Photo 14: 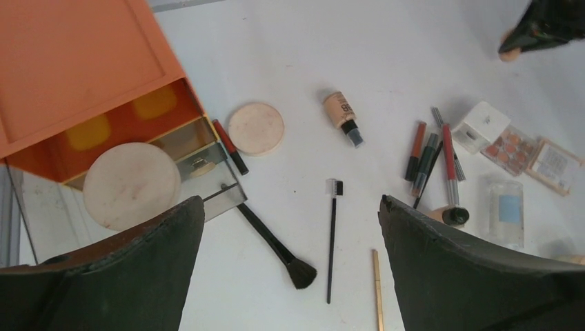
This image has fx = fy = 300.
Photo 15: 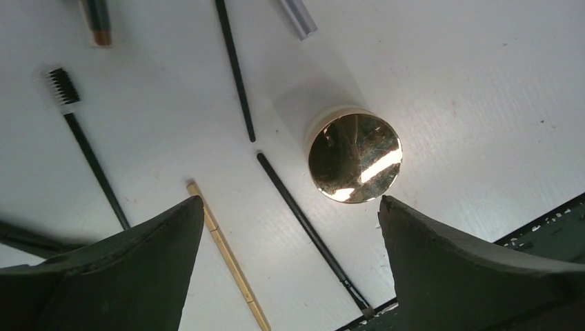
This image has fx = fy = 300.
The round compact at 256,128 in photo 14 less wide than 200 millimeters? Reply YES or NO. YES
